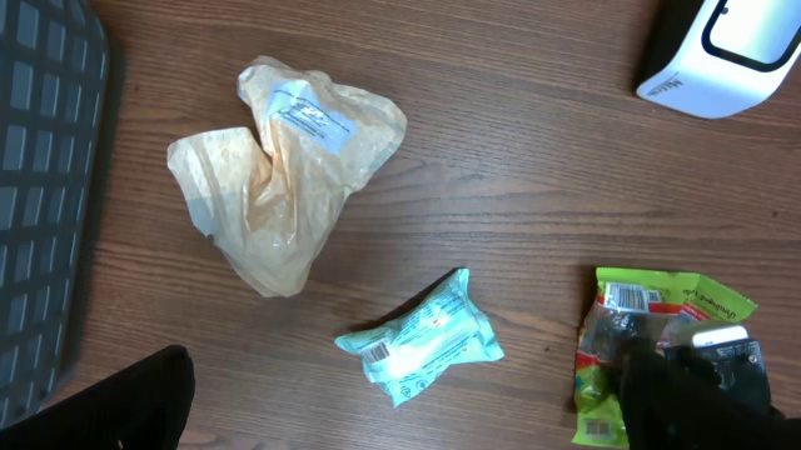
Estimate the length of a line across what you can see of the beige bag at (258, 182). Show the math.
Real size ~ 16.1 cm
Opposite edges: (216, 245), (330, 78)
Size in the image = sqrt((330 - 216)**2 + (245 - 78)**2) = 202 px
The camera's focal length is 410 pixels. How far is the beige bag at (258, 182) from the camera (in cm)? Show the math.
Distance from the camera = focal length * real size / size in the image = 410 * 16.1 / 202 = 32.7 cm
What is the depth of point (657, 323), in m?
0.362
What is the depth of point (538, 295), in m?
0.386
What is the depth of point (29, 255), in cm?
27.7
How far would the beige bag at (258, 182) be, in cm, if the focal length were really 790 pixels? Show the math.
Distance from the camera = focal length * real size / size in the image = 790 * 16.1 / 202 = 63.0 cm
